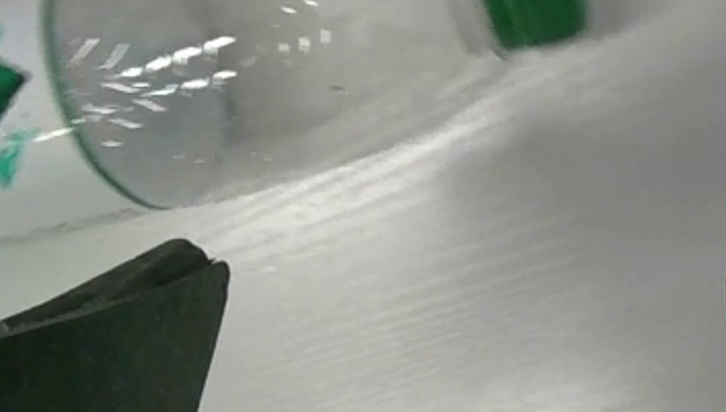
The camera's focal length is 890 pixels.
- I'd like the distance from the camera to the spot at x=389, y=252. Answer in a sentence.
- From the lens, the spot at x=389, y=252 is about 23.3 centimeters away.
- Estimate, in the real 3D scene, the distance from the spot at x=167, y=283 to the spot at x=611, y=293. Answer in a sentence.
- As the crow flies, the spot at x=167, y=283 to the spot at x=611, y=293 is 12.2 centimeters.
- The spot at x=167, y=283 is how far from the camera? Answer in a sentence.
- From the viewpoint of this photo, the spot at x=167, y=283 is 13.2 centimeters away.
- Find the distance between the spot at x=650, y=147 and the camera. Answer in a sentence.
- Looking through the camera, the spot at x=650, y=147 is about 20.7 centimeters away.
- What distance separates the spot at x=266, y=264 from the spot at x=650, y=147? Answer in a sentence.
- Going straight from the spot at x=266, y=264 to the spot at x=650, y=147 covers 10.6 centimeters.
